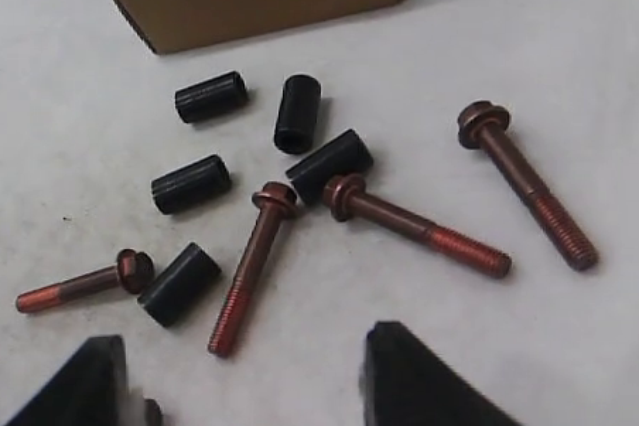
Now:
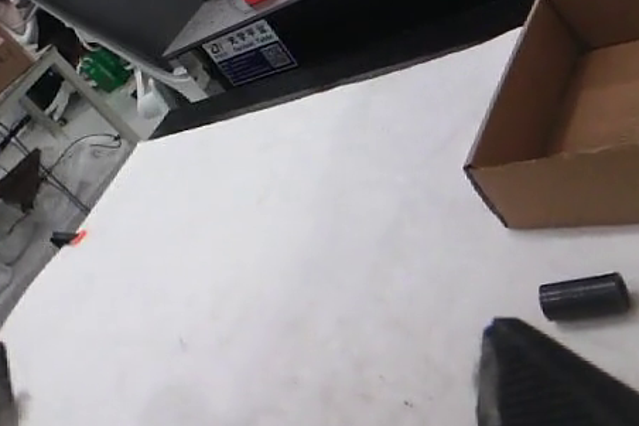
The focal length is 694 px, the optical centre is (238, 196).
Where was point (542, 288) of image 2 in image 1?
[176, 94]
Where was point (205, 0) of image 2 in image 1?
out of view
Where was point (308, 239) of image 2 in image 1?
out of view
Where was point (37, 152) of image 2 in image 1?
out of view
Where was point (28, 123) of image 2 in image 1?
out of view
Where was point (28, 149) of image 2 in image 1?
out of view
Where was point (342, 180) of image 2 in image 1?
[7, 33]
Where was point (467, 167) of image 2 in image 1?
out of view
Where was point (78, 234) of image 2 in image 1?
out of view
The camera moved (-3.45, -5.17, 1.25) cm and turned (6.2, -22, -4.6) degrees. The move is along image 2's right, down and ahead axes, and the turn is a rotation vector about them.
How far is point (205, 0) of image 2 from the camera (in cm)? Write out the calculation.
In image 1: out of view, so can't triangulate
Depth by eye ≈ 96.7 cm
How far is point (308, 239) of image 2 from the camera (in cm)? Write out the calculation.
In image 1: out of view, so can't triangulate
Depth by eye ≈ 49.1 cm
